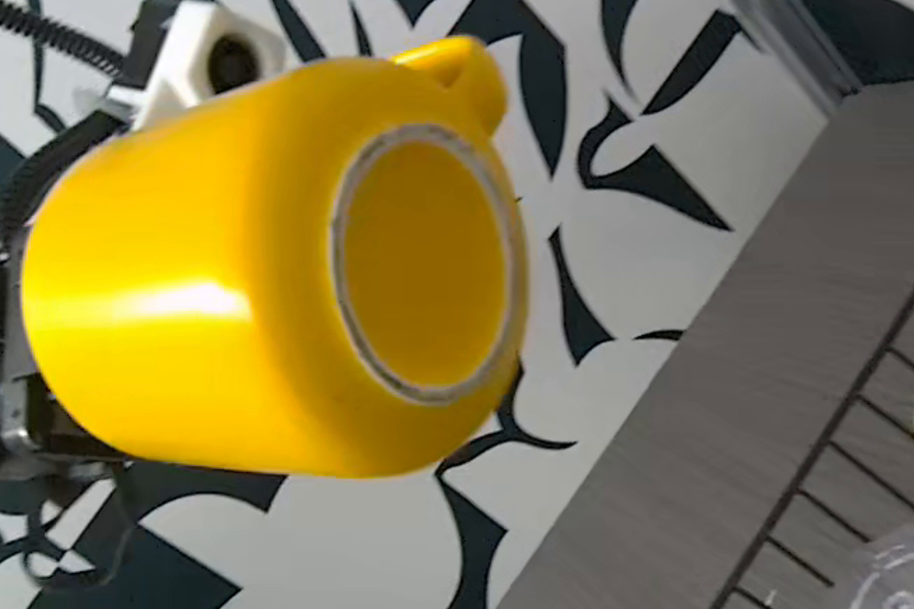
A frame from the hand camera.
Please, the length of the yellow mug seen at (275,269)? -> 12.1 cm
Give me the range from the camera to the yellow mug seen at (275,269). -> 17.6 cm
